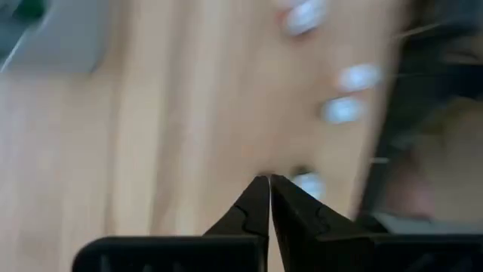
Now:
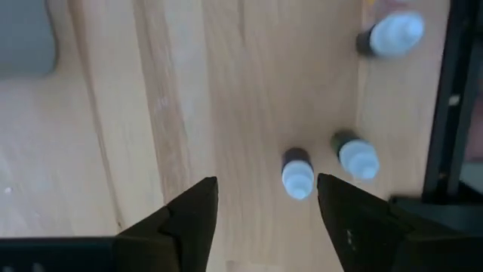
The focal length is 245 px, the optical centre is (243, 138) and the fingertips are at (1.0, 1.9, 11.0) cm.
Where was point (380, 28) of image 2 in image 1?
[330, 104]
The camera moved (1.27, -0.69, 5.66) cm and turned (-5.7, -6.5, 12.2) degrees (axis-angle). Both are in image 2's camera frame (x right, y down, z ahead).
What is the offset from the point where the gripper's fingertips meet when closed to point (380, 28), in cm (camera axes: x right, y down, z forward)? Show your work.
Match in image 1: (330, 104)
Lens distortion: small
With the camera's turn undone = (330, 104) rotated by (5.7, 6.5, -12.2) degrees = (352, 54)
Disparity in x = 352 - 380 = -28 px
Pixels from centre = 352 - 243 = 109 px
Depth = (focal length * move right - pixels from centre * move ahead) / disparity = (245 * 1.27 - 109 * 5.66) / (-28) = (311.15 - 616.94) / (-28) = -305.79 / (-28) = 10.9 cm
Right of the camera = (x - centre x) * depth / focal length = (380 - 243) * 10.9 / 245 = 6.1 cm
Down from the camera = (y - centre y) * depth / focal length = (28 - 138) * 10.9 / 245 = -4.9 cm
From the fingertips = (right, down, depth) - fingertips = (6.1, -4.9, 10.9) - (1.0, 1.9, 11.0) = (5.1, -6.8, -0.1) cm
Between the fingers? no
